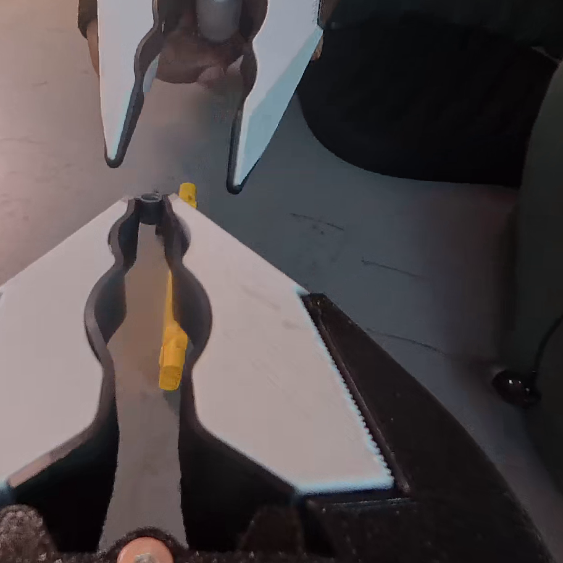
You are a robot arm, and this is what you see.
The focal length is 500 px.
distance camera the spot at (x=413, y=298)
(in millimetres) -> 251 mm.
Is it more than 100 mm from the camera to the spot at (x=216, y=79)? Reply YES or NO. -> YES.
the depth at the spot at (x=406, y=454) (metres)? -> 0.076 m.
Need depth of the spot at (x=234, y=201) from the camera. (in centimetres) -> 25.1 cm.
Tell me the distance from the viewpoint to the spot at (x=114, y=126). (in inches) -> 6.4 in.
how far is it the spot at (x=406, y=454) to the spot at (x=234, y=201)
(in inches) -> 7.5 in.
